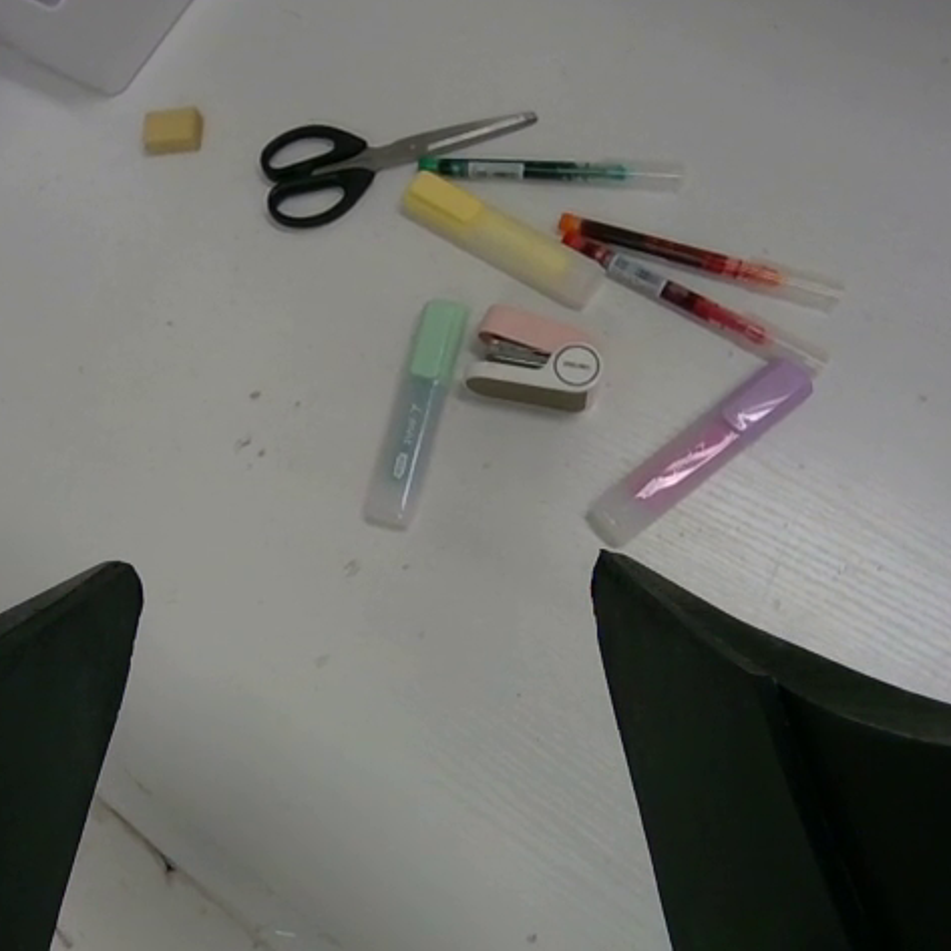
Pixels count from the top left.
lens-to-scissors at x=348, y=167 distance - 45 centimeters.
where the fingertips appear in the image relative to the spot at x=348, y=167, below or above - Below.
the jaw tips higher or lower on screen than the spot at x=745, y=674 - Higher.
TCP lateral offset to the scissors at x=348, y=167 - 2 centimeters left.
